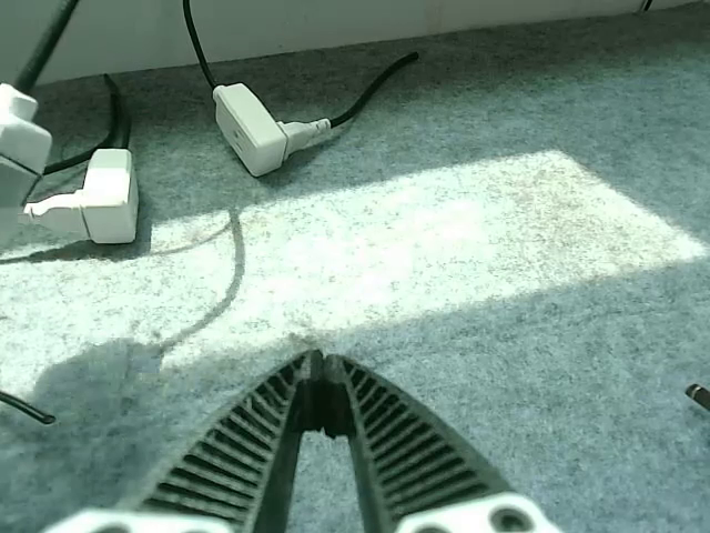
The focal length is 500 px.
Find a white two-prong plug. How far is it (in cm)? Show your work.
Pixel: (262, 141)
Edge pixels: (242, 84), (293, 152)
Span in the image = sqrt((293 - 242)^2 + (152 - 84)^2) = 85 px
True span: about 4.9 cm
Depth = focal length * true span / span in the image = 500 * 4.9 / 85 = 28.8 cm
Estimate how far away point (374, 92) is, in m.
0.369
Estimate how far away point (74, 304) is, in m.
0.239
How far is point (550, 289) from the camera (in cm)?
24.3
